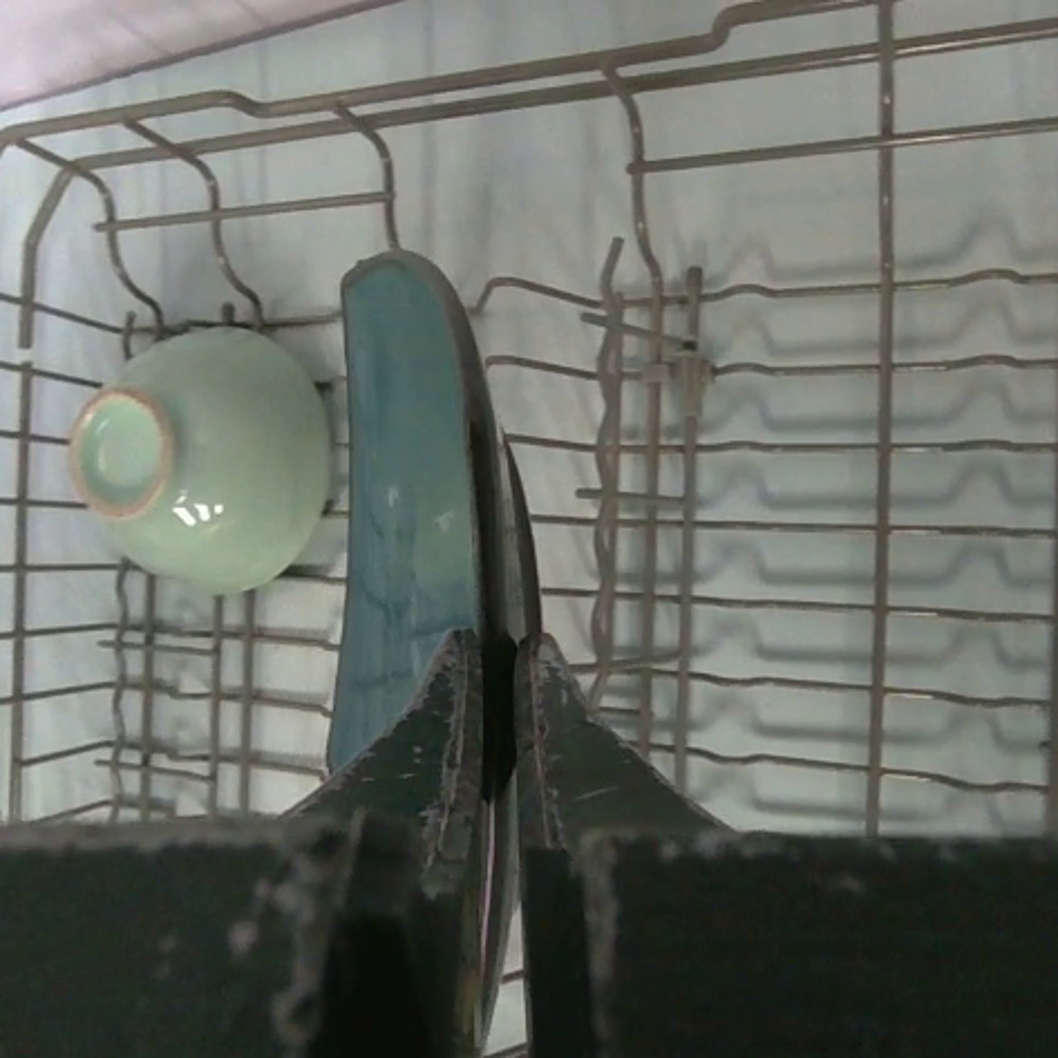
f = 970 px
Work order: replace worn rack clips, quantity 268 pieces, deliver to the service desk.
Operator: I'm curious how wide the green bowl at (209, 457) is. Report lengths in cm. Roughly is fine.
Robot: 11 cm
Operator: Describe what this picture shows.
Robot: Dark, scuffed gripper jaws reach toward a blue-green dish standing on edge in a wire rack, with a pale green bowl tipped on its side to the left.
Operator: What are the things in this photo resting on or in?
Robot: A wire dish rack
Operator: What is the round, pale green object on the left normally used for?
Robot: It is normally used for holding or serving food.
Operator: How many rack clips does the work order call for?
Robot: The work order calls for 268 pieces.
